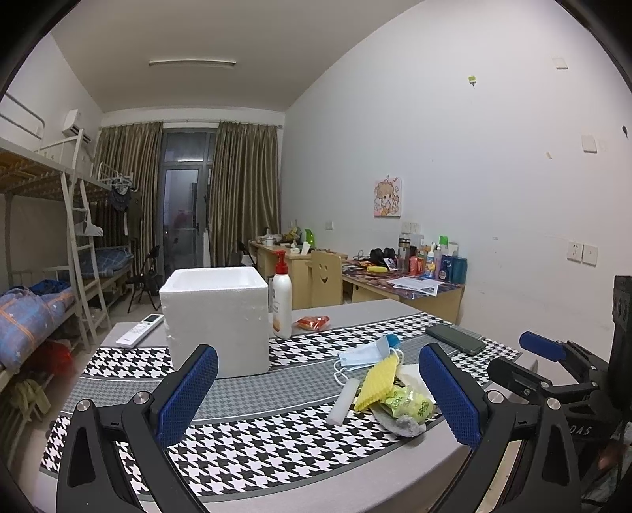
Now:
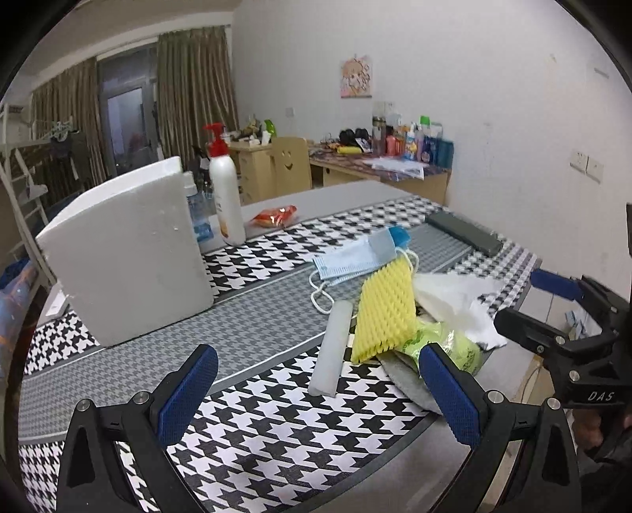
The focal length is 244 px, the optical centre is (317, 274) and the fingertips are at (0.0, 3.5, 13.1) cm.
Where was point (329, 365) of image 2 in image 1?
[340, 411]
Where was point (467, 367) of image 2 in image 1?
[423, 411]
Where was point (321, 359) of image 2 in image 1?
[335, 407]
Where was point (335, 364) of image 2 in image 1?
[344, 410]
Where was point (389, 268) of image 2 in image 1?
[385, 360]
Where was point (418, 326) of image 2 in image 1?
[395, 389]
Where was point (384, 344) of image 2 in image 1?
[374, 397]
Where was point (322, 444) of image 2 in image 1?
[330, 448]
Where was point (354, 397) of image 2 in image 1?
[353, 427]
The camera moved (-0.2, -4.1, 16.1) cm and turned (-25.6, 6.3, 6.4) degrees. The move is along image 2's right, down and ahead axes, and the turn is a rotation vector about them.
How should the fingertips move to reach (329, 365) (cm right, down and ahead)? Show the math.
Same point in image 1: (340, 411)
Lens distortion: too large to triangulate
Estimated depth ≈ 19.4 cm
Right of the camera ≈ 1.0 cm
Down from the camera ≈ 7.6 cm
Offset = (right, down, depth) − fingertips = (1.0, 7.6, 19.4) − (0.0, 3.5, 13.1) = (1.0, 4.1, 6.3) cm
Would closing now pinch that exact spot? no
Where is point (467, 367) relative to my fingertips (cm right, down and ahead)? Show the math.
Same point in image 1: (423, 411)
Lens distortion: too large to triangulate
Estimated depth ≈ 15.2 cm
Right of the camera ≈ 11.6 cm
Down from the camera ≈ 7.1 cm
Offset = (right, down, depth) − fingertips = (11.6, 7.1, 15.2) − (0.0, 3.5, 13.1) = (11.6, 3.6, 2.1) cm
Would closing now pinch that exact spot? no
